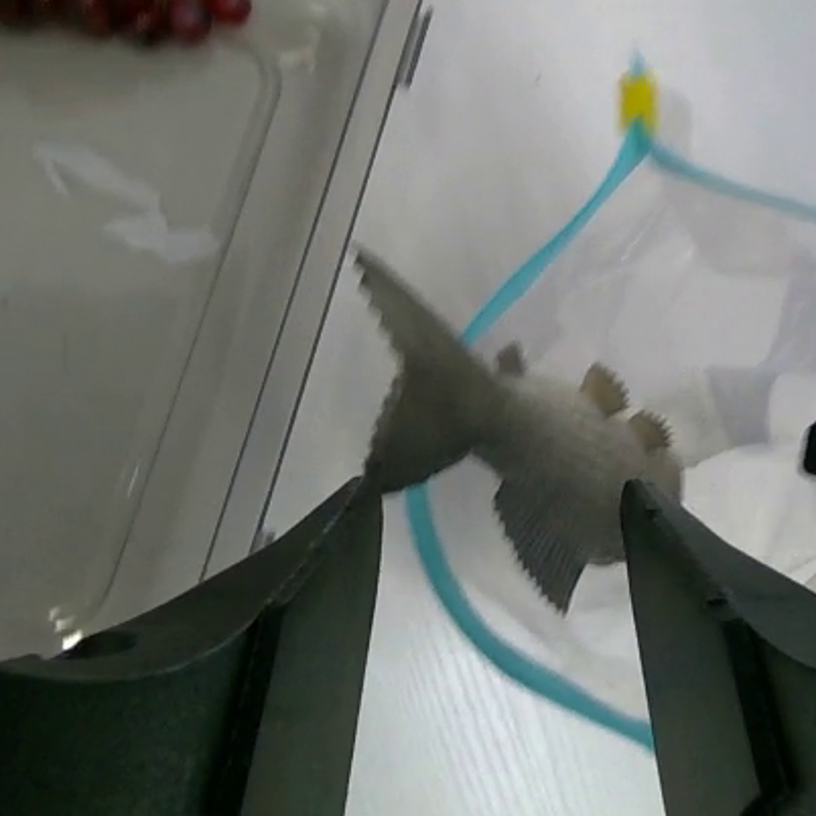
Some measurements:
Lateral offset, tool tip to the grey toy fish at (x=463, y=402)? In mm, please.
It comes to 12 mm to the left.
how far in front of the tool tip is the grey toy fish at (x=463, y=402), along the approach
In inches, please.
It's 2 in.
